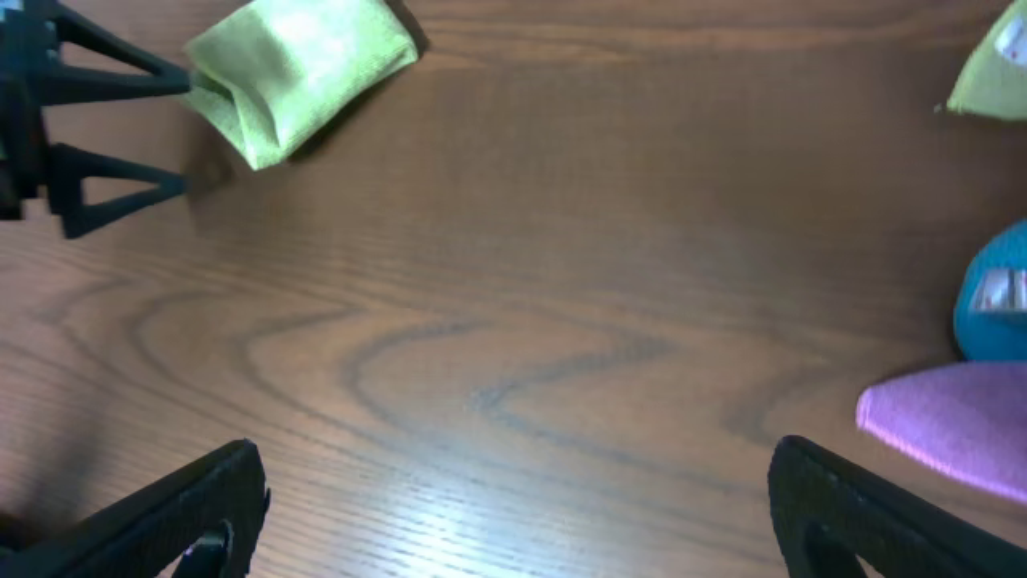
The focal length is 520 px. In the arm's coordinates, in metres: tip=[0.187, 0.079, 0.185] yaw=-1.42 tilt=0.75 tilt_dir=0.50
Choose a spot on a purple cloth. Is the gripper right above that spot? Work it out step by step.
Purple cloth: pixel (947, 411)
Spot straight below the gripper: (623, 448)
Offset right in the picture ≈ 0.140 m
Offset up in the picture ≈ 0.016 m
Picture right, in the arm's axes = (cos(yaw), sin(yaw)) = (cos(-1.42), sin(-1.42)) = (0.150, -0.989)
Picture up, in the arm's axes = (-sin(yaw), cos(yaw)) = (0.989, 0.150)
Move = offset right × picture right + offset up × picture up = 0.140 × (0.150, -0.989) + 0.016 × (0.989, 0.150) = (0.037, -0.136) m
New position = tip + move = (0.187, 0.079) + (0.037, -0.136) = (0.224, -0.057) m
Distance to move = √(0.037² + (-0.136)²) = 0.141 m
Lined up (within 0.02 m)? 0.141 ≥ 0.02, so no
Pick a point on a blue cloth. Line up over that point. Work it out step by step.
Blue cloth: pixel (989, 334)
Spot straight below the gripper: (623, 448)
Offset right in the picture ≈ 0.166 m
Offset up in the picture ≈ 0.051 m
Picture right, in the arm's axes = (cos(yaw), sin(yaw)) = (cos(-1.42), sin(-1.42)) = (0.150, -0.989)
Picture up, in the arm's axes = (-sin(yaw), cos(yaw)) = (0.989, 0.150)
Move = offset right × picture right + offset up × picture up = 0.166 × (0.150, -0.989) + 0.051 × (0.989, 0.150) = (0.075, -0.157) m
New position = tip + move = (0.187, 0.079) + (0.075, -0.157) = (0.262, -0.078) m
Distance to move = √(0.075² + (-0.157)²) = 0.174 m
Lined up to begin with (within 0.02 m)? 0.174 ≥ 0.02, so no
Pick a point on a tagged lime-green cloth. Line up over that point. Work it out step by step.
Tagged lime-green cloth: pixel (294, 55)
Spot straight below the gripper: (623, 448)
Offset right in the picture ≈ -0.210 m
Offset up in the picture ≈ 0.264 m
Picture right, in the arm's axes = (cos(yaw), sin(yaw)) = (cos(-1.42), sin(-1.42)) = (0.150, -0.989)
Picture up, in the arm's axes = (-sin(yaw), cos(yaw)) = (0.989, 0.150)
Move = offset right × picture right + offset up × picture up = -0.210 × (0.150, -0.989) + 0.264 × (0.989, 0.150) = (0.230, 0.247) m
New position = tip + move = (0.187, 0.079) + (0.230, 0.247) = (0.417, 0.326) m
Distance to move = √(0.230² + 0.247²) = 0.338 m
Lined up to begin with (within 0.02 m)? 0.338 ≥ 0.02, so no
